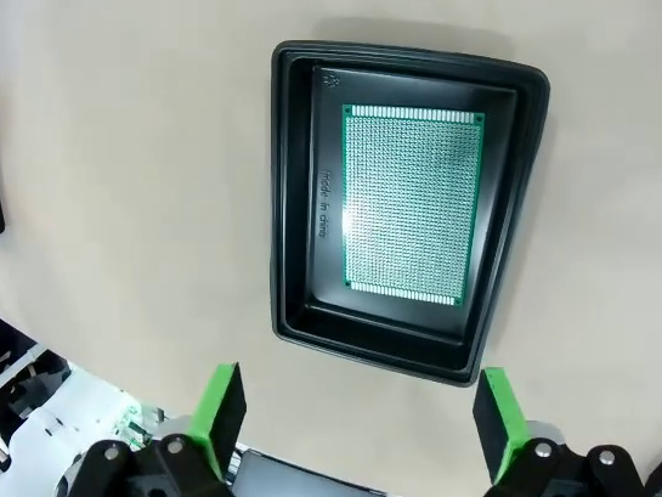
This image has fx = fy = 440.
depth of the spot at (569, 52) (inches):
7.3
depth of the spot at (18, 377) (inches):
89.8
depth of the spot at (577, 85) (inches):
7.5
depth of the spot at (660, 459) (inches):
10.2
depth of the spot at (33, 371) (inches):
92.9
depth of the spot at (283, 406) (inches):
14.4
